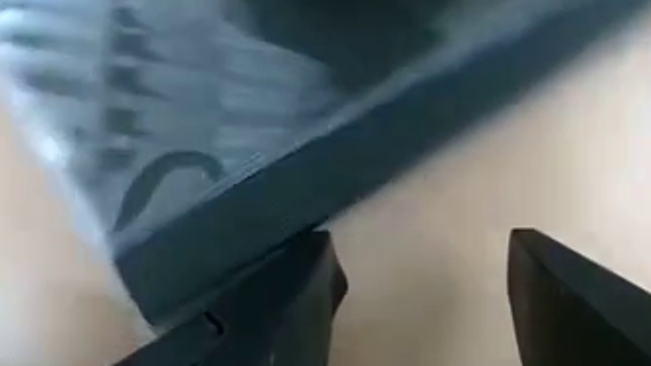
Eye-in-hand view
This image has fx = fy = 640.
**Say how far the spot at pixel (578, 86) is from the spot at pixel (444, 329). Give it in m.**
0.057 meters

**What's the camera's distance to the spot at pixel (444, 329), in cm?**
11.1 centimeters

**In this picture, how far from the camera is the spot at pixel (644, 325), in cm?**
6.9 centimeters

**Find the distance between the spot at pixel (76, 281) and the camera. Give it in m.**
0.104 meters

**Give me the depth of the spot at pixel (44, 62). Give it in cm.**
11.1 centimeters

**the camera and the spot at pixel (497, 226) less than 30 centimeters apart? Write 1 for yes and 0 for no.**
1

